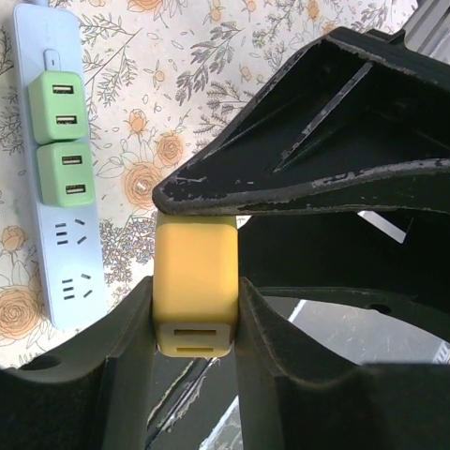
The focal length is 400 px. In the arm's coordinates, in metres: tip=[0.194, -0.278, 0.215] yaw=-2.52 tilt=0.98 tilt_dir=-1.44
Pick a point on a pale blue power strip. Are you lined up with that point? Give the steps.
Pale blue power strip: pixel (44, 25)
Where the gripper would land, going straight down: (60, 243)
Offset right in the image: about -0.011 m
Offset up in the image: about 0.151 m
Image right, in the arm's axes = (cos(yaw), sin(yaw)) = (cos(-2.52), sin(-2.52)) = (-0.813, -0.582)
Image up, in the arm's axes = (-sin(yaw), cos(yaw)) = (0.582, -0.813)
Move = offset right * image right + offset up * image up = -0.011 * (-0.813, -0.582) + 0.151 * (0.582, -0.813) = (0.097, -0.116) m
Goal = tip + move = (0.194, -0.278) + (0.097, -0.116) = (0.291, -0.394) m
Length of the move = sqrt(0.097^2 + (-0.116)^2) = 0.151 m
Lined up (within 0.02 m)? 0.151 >= 0.02, so no
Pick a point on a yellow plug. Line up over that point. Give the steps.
Yellow plug: pixel (196, 252)
Where the gripper would land, going straight down: (60, 243)
Offset right in the image: about -0.014 m (measured in the arm's xy plane; from this camera angle, the point appears right of the landing spot)
Offset up in the image: about 0.013 m (measured in the arm's xy plane; from this camera angle, the point appears below the landing spot)
Image right, in the arm's axes = (cos(yaw), sin(yaw)) = (cos(-2.52), sin(-2.52)) = (-0.813, -0.582)
Image up, in the arm's axes = (-sin(yaw), cos(yaw)) = (0.582, -0.813)
Move = offset right * image right + offset up * image up = -0.014 * (-0.813, -0.582) + 0.013 * (0.582, -0.813) = (0.019, -0.002) m
Goal = tip + move = (0.194, -0.278) + (0.019, -0.002) = (0.213, -0.280) m
Length of the move = sqrt(0.019^2 + (-0.002)^2) = 0.019 m
Lined up before moving (within 0.02 m)? 0.019 < 0.02, so yes
